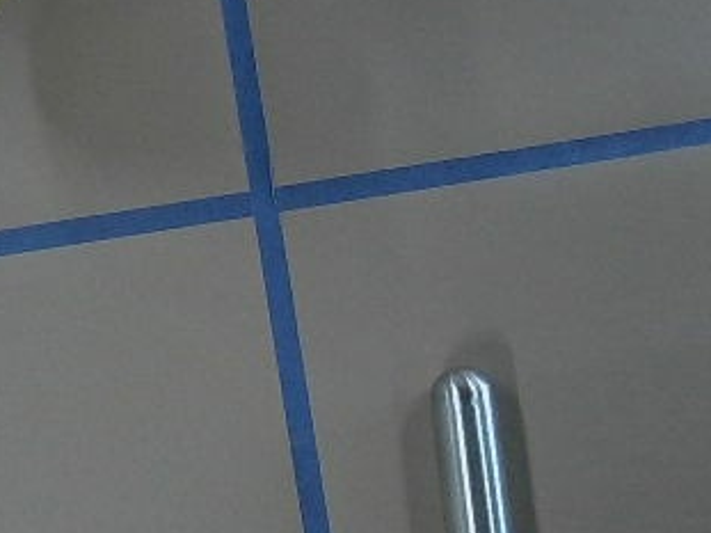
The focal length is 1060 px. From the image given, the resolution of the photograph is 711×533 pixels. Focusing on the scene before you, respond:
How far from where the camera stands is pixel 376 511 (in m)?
0.40

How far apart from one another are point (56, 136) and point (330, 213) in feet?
0.36

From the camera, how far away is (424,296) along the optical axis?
0.41 m

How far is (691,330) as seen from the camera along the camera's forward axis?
41.0 centimetres

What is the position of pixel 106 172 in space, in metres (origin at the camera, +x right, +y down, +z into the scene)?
(-0.095, -0.036, 0.403)

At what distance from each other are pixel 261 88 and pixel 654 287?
0.17 m

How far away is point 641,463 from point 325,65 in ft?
0.64

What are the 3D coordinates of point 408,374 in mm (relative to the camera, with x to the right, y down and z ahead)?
(20, 41, 404)

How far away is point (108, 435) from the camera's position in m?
0.40

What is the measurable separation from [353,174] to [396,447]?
0.10m

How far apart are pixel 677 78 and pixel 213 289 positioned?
19.6 centimetres

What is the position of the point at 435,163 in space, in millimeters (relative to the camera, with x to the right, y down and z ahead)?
(30, -39, 410)

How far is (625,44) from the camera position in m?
0.42

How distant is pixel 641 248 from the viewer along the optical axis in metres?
0.41

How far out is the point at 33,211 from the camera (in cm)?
40.1

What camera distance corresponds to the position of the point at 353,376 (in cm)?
40.3

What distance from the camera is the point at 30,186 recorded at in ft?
1.32
